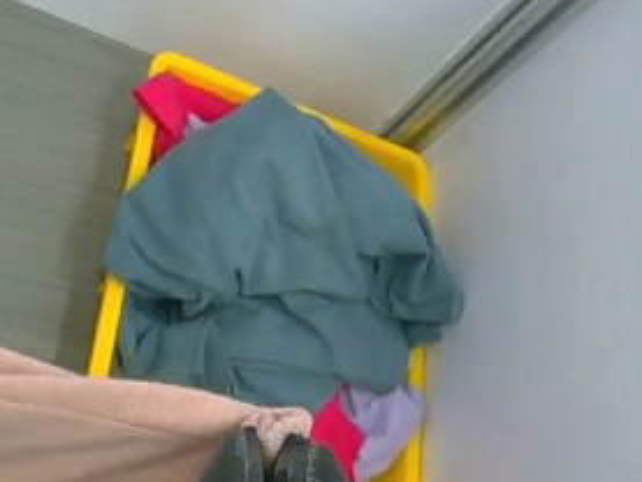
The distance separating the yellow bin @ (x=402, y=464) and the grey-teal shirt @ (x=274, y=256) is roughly 18 centimeters.
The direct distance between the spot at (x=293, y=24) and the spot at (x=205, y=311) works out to 25 centimeters.
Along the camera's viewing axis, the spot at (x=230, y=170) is 60 centimeters out.
